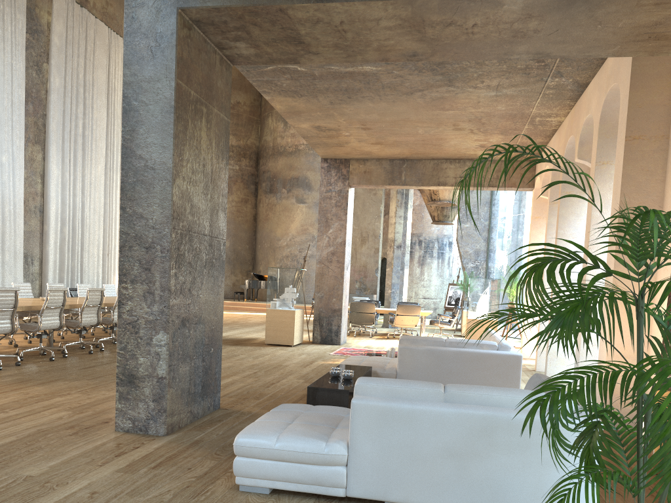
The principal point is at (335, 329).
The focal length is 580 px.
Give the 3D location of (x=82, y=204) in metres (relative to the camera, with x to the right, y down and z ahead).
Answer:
(-7.34, -3.62, 16.73)

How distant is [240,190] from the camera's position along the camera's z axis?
89.0ft

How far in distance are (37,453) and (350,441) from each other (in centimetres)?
225

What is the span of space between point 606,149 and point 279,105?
4.55 m

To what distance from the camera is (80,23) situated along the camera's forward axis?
636 inches

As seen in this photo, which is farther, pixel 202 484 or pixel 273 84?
pixel 273 84

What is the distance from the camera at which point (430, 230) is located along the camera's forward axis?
24.7m

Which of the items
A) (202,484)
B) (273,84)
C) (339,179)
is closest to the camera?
(202,484)

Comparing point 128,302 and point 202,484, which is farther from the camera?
point 128,302

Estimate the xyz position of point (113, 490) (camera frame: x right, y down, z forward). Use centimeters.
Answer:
(-130, 94, 336)

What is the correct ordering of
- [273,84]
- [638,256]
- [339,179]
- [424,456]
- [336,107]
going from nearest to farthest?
[638,256], [424,456], [273,84], [336,107], [339,179]

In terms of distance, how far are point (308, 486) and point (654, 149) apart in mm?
4507

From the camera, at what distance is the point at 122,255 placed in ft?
14.8

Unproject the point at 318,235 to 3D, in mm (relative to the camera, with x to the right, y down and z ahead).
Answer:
(-363, -1961, 12024)

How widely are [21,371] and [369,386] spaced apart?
5527 mm

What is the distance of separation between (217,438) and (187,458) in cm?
56

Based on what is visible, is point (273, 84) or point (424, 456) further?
point (273, 84)

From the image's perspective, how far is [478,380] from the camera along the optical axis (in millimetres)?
6348

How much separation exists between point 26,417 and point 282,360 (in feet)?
15.6

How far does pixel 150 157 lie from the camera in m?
4.42

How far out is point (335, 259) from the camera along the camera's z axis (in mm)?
11989

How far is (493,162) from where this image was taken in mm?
11266

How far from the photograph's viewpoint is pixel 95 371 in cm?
742
